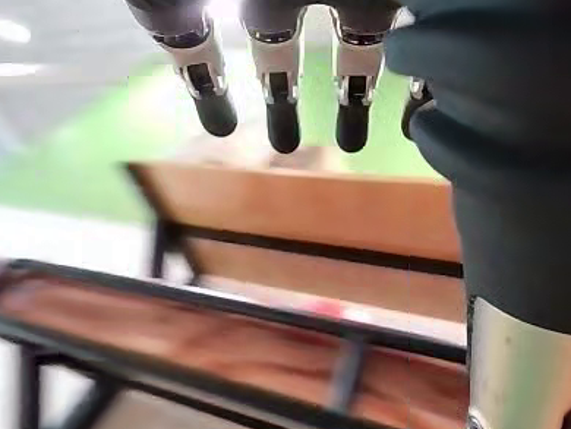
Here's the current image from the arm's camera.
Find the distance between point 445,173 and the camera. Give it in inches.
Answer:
2.6 inches
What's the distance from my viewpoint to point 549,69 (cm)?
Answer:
4.6 centimeters
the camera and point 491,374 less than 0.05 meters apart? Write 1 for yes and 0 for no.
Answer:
0
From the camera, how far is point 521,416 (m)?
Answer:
0.085 meters
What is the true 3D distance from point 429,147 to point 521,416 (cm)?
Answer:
6.2 centimeters
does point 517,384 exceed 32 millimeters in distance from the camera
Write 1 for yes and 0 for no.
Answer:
1
